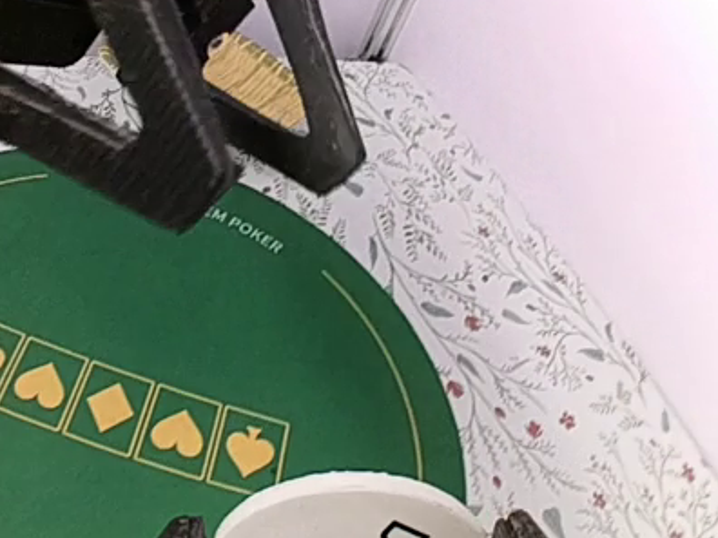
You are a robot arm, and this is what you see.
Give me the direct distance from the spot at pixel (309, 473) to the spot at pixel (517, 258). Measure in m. 0.331 metres.
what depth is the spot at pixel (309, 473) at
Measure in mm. 374 millimetres.
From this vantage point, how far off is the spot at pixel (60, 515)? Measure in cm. 29.7 centimetres.
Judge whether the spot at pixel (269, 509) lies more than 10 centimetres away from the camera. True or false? False.
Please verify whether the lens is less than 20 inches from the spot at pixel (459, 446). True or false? True.
